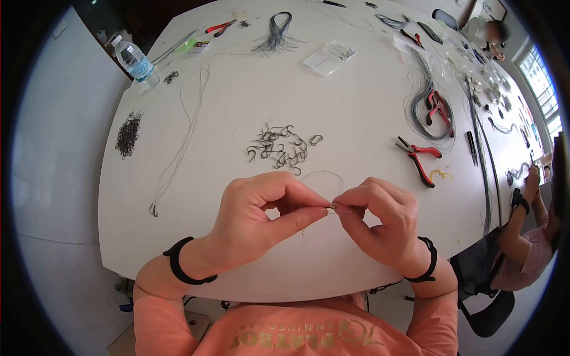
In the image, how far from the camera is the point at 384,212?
0.137 m

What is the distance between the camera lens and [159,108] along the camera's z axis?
0.341 meters

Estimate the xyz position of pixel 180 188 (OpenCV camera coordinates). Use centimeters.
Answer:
(-20.5, 2.0, 29.8)

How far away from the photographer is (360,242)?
0.162 metres

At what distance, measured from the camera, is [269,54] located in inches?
14.20

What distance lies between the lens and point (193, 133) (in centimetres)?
32.2

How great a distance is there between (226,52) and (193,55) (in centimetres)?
12.4

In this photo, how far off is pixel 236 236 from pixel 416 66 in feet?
1.924

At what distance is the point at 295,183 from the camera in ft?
0.504

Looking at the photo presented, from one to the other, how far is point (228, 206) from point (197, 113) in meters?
0.287

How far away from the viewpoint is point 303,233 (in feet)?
0.728

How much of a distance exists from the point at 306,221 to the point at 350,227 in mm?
45

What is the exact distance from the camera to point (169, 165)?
0.309 metres

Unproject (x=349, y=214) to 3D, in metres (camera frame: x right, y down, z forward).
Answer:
(0.057, 0.035, 0.163)

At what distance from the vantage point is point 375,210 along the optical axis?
0.461 ft

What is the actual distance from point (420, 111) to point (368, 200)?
13.30 inches

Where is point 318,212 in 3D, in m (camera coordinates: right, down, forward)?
(0.026, 0.030, 0.157)
